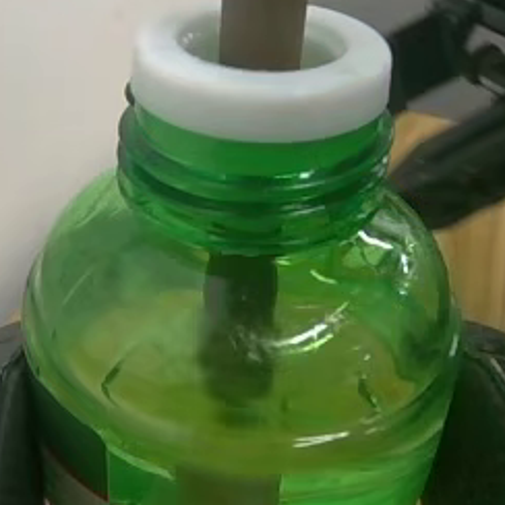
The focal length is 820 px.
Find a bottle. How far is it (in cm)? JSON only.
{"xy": [239, 315], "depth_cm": 7.1}
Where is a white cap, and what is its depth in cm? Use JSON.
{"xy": [336, 94], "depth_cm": 6.3}
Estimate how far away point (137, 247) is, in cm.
7.4
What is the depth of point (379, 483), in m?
0.076
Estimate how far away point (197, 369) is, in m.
0.072
